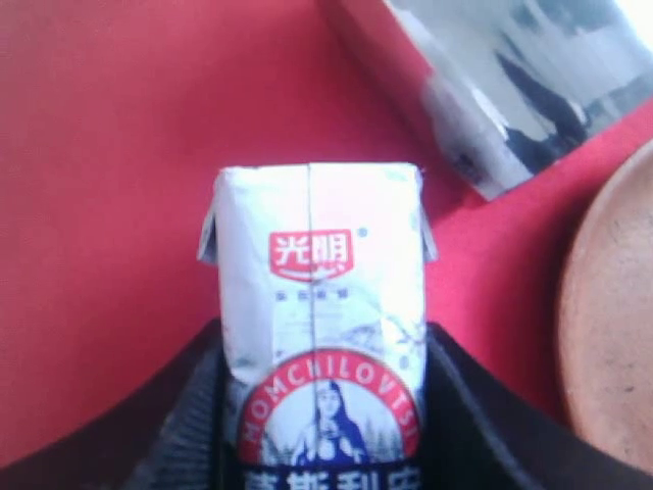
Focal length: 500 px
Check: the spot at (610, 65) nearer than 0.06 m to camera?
No.
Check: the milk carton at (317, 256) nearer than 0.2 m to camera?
Yes.
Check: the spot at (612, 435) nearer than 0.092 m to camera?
No.
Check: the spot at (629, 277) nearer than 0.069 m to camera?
No.
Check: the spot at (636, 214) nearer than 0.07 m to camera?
No.
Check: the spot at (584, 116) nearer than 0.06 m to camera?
No.
